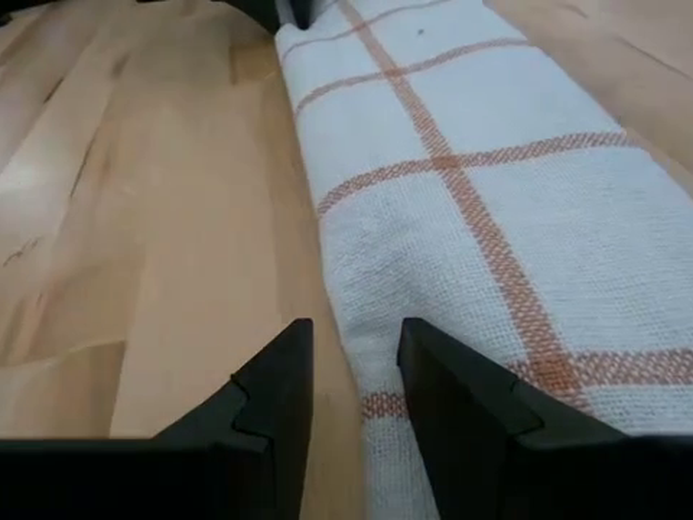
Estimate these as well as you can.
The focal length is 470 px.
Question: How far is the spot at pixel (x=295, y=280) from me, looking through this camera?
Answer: 0.141 m

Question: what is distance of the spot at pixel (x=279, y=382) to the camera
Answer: 0.072 m

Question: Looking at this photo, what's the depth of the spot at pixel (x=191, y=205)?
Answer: 0.176 m

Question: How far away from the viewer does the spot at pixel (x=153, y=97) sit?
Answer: 0.255 m

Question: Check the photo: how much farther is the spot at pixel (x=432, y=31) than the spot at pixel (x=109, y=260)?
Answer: 0.069 m

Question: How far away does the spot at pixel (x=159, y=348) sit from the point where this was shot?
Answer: 0.130 m

